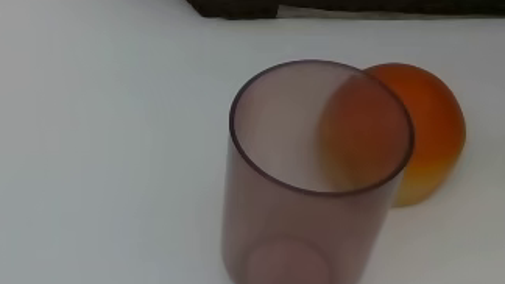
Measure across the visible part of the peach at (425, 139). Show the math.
Physical span ~ 6.0 cm
Opposite edges: (409, 64), (436, 188)
Apparent span = sqrt((436 - 409)**2 + (188 - 64)**2) = 127 px
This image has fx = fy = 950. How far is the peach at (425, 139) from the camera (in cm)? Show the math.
Depth = focal length * physical span / apparent span = 950 * 6.0 / 127 = 44.9 cm
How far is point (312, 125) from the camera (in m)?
0.40
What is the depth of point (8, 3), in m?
0.55
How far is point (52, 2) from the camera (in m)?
0.55
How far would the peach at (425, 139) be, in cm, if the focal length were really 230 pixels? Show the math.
Depth = focal length * physical span / apparent span = 230 * 6.0 / 127 = 10.9 cm
